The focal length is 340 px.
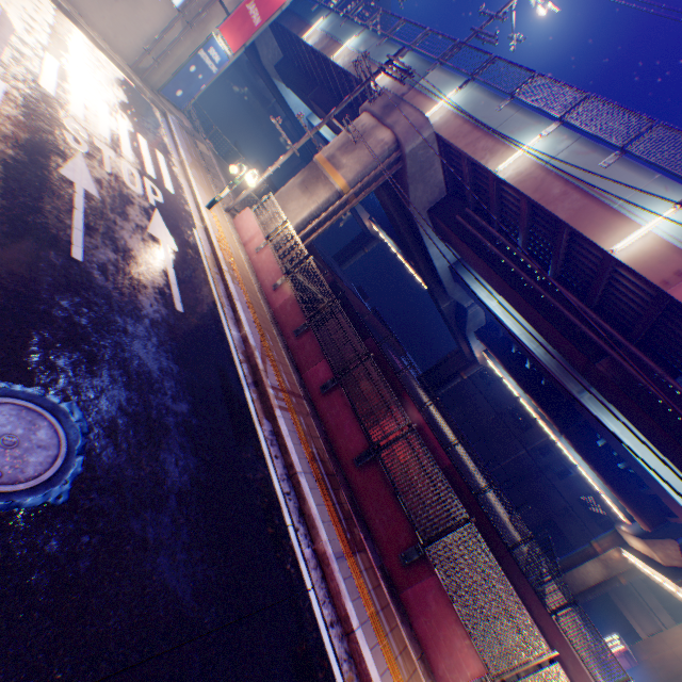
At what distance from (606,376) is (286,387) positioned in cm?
1082

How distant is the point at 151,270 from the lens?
7.70 meters

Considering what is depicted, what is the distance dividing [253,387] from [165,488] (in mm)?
3709

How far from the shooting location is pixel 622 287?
35.2 feet

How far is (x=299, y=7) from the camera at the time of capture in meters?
25.8

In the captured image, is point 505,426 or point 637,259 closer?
point 637,259

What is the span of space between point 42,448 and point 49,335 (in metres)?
1.67

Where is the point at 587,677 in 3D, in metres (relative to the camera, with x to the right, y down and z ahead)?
(9.27, 12.63, 12.81)

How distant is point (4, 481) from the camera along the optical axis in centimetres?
321

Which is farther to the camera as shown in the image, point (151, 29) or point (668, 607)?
point (668, 607)

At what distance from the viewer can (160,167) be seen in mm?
12602

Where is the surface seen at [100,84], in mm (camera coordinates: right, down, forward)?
(-9056, -9659, 12852)

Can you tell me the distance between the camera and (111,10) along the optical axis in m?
16.3

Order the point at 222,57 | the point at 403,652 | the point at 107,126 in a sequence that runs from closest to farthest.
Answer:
the point at 403,652
the point at 107,126
the point at 222,57

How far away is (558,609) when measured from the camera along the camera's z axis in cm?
1398

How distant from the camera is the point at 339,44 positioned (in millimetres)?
21156

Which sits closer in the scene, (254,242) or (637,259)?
(637,259)

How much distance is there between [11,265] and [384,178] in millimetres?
14174

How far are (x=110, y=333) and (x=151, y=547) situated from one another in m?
3.31

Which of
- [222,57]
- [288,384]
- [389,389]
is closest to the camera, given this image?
[389,389]

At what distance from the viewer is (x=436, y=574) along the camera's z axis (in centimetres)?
712

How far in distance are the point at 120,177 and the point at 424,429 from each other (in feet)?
56.0

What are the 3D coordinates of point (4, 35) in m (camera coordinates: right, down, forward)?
(-8.69, -7.89, 8.81)
